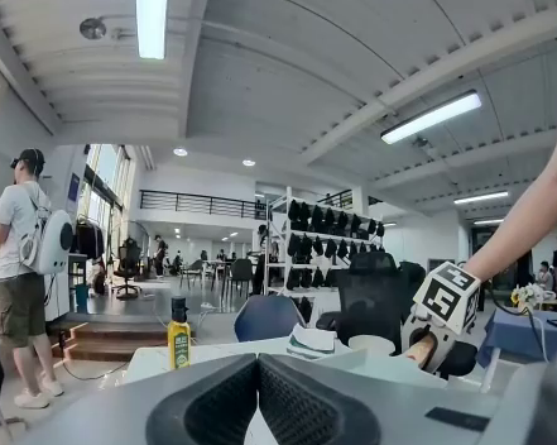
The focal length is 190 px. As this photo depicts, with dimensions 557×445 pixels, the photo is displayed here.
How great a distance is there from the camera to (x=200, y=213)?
434.9 centimetres

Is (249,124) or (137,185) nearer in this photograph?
(249,124)

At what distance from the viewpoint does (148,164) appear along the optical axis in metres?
4.226

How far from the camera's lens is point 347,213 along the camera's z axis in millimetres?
2842

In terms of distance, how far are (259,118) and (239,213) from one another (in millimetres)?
2687

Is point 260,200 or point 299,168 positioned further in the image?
point 260,200

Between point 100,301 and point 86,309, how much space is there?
48.6 cm

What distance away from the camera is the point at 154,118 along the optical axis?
2.147 m

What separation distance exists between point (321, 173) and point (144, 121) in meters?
2.815

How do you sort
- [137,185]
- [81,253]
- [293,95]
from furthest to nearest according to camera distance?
[137,185] > [81,253] > [293,95]

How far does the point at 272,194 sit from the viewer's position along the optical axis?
5.218 m

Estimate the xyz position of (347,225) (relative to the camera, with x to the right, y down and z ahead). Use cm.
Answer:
(108.2, 3.1, 296.1)

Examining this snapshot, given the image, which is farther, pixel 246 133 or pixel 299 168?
pixel 299 168

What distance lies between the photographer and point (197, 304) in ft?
9.626

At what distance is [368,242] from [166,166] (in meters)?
4.694

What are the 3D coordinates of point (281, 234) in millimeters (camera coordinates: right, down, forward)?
(35, 155, 2498)

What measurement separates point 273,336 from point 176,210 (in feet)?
13.330

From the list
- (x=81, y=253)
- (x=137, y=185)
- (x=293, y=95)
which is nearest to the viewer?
(x=293, y=95)

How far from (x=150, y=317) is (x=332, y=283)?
2570 millimetres

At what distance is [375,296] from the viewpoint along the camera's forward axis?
4.132 ft

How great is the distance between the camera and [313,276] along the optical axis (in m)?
2.410

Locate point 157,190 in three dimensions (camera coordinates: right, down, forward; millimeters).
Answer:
(-2844, -865, 4074)

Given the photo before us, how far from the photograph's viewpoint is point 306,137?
2.817 m
